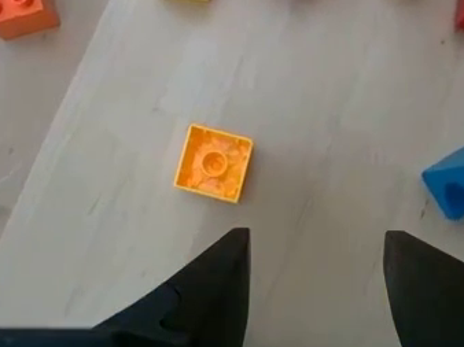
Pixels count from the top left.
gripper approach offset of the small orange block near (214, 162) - 4.4 inches
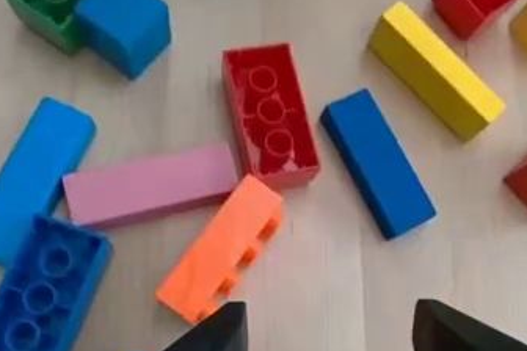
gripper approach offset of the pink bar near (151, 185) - 4.9 inches
